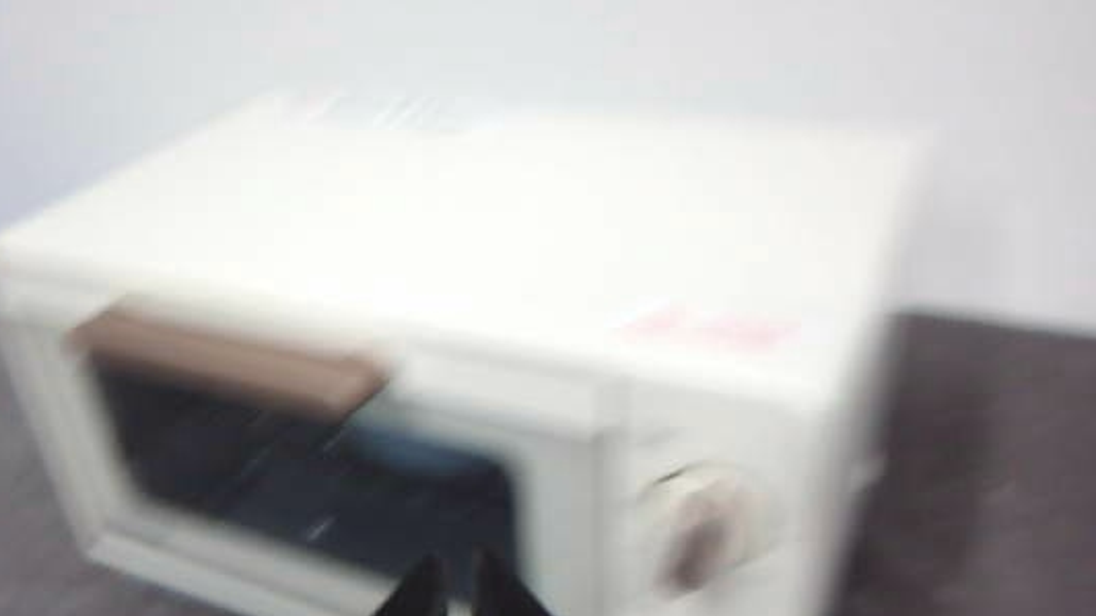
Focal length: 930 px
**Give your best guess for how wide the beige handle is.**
2.2 cm

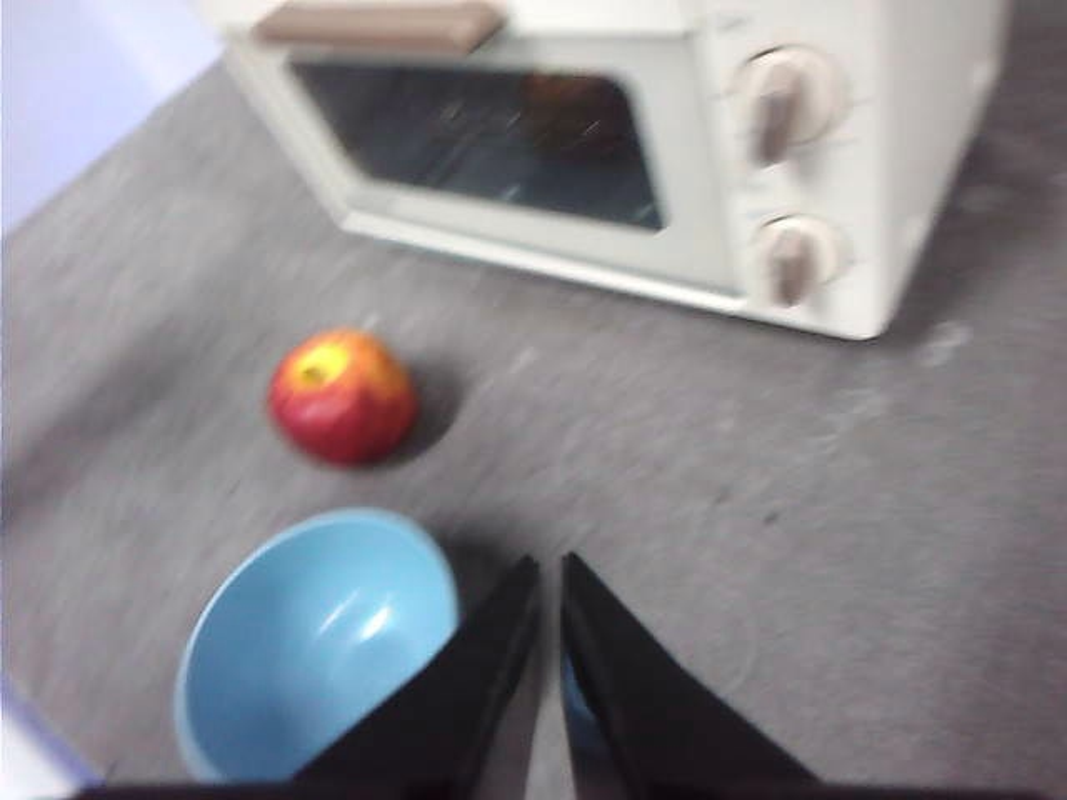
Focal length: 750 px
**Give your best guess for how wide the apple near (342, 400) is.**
7.3 cm

